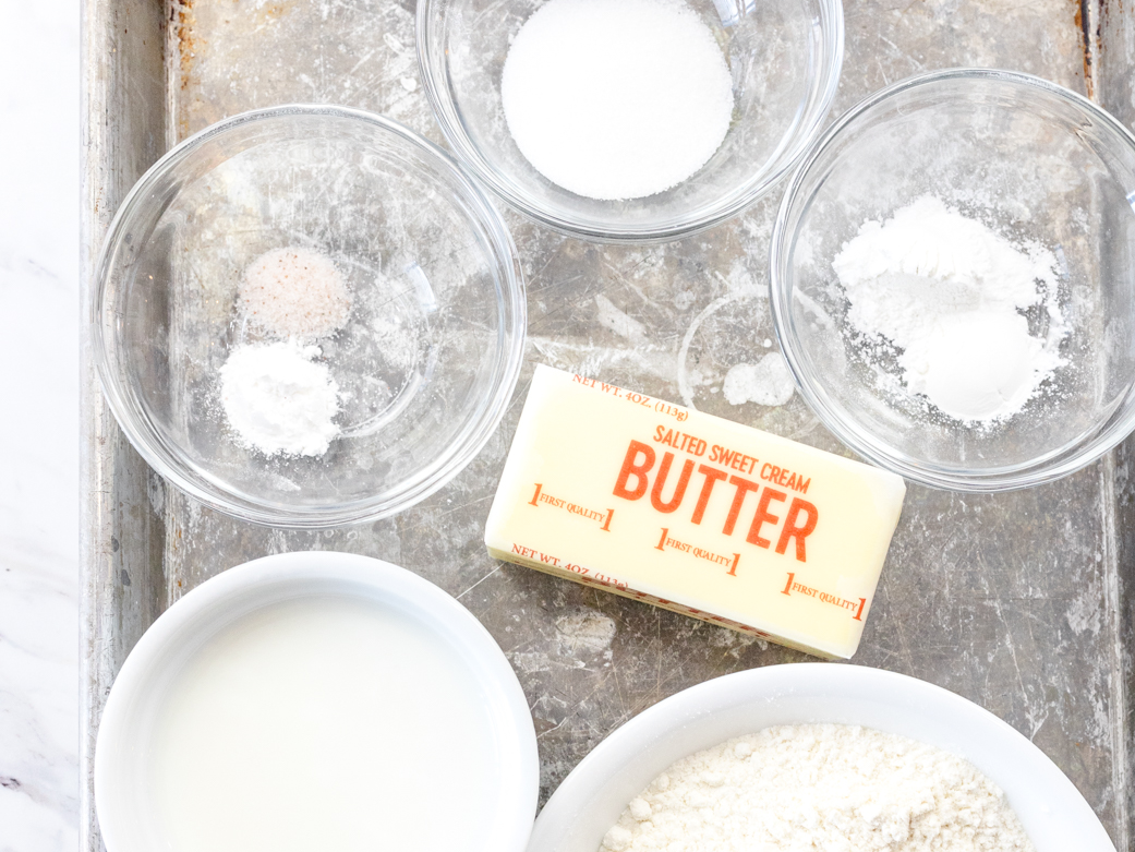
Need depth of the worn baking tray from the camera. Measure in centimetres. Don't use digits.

Thirty-seven centimetres

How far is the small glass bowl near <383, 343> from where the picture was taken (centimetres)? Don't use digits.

Thirty-six centimetres

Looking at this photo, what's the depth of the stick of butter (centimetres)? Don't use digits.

Thirty-five centimetres

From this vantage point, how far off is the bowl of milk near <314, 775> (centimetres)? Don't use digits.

Thirty-four centimetres

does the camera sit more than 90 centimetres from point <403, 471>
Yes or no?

No

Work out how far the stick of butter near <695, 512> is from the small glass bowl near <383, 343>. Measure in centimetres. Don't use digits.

Eight centimetres

